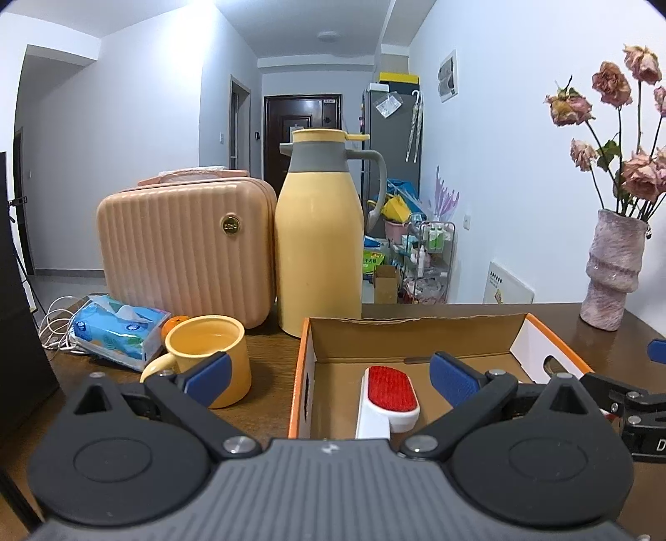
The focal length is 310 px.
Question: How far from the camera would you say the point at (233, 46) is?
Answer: approximately 2.673 m

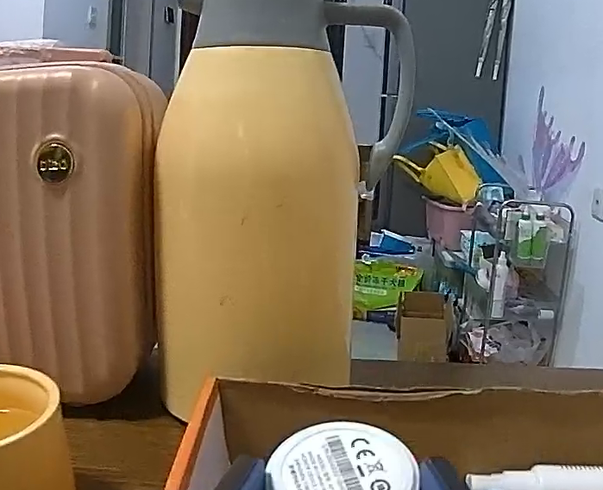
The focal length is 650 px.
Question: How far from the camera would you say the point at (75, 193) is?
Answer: approximately 0.382 m

